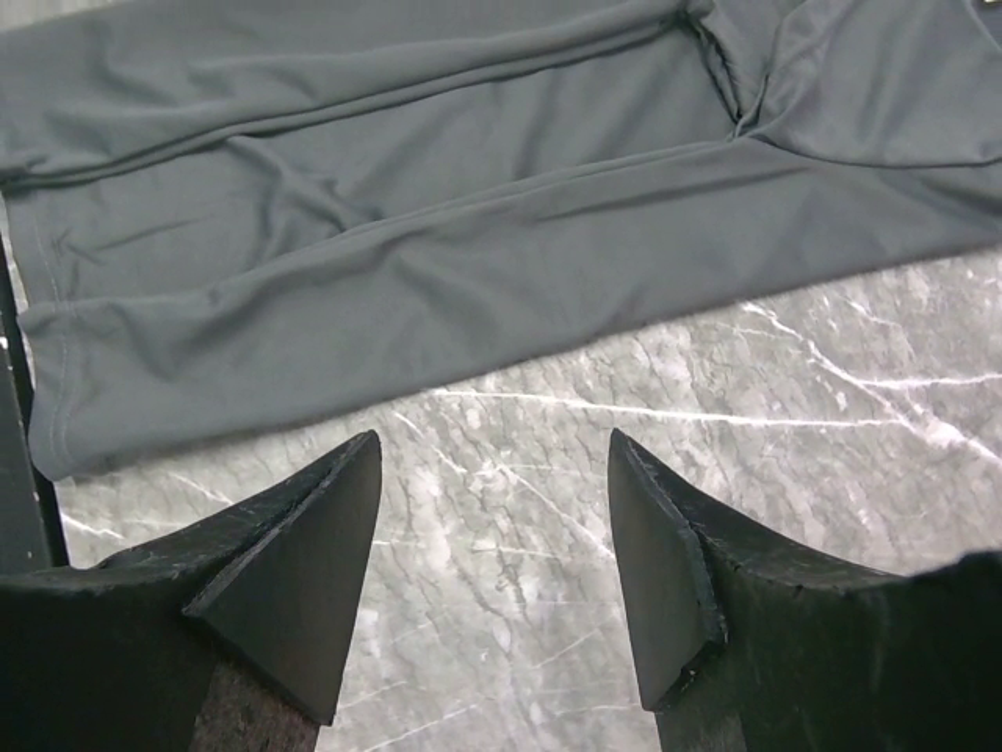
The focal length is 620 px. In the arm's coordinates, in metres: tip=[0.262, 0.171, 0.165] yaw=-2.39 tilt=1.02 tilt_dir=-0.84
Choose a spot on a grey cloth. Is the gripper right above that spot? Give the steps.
Grey cloth: pixel (301, 210)
Going straight down, the gripper lands at: (496, 456)
Gap right in the image: about -0.100 m
Gap up in the image: about 0.125 m
Image right, in the arm's axes = (cos(yaw), sin(yaw)) = (cos(-2.39), sin(-2.39)) = (-0.731, -0.683)
Image up, in the arm's axes = (-sin(yaw), cos(yaw)) = (0.683, -0.731)
Move = gap right * image right + gap up * image up = -0.100 * (-0.731, -0.683) + 0.125 * (0.683, -0.731) = (0.158, -0.023) m
Goal = tip + move = (0.262, 0.171) + (0.158, -0.023) = (0.420, 0.148) m
Length of the move = sqrt(0.158^2 + (-0.023)^2) = 0.160 m
Lined up (within 0.02 m)? 0.160 >= 0.02, so no
